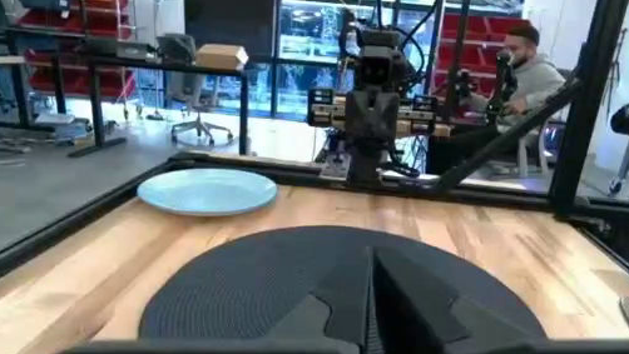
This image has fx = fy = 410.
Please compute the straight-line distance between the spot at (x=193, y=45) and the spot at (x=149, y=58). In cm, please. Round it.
38 centimetres.
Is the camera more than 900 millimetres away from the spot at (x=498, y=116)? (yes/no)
Yes.
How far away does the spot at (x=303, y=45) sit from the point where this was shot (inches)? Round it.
155 inches.
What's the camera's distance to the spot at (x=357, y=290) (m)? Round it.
0.07 metres.
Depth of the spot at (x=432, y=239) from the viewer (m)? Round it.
0.57 metres.
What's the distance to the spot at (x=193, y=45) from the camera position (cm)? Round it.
308 centimetres.
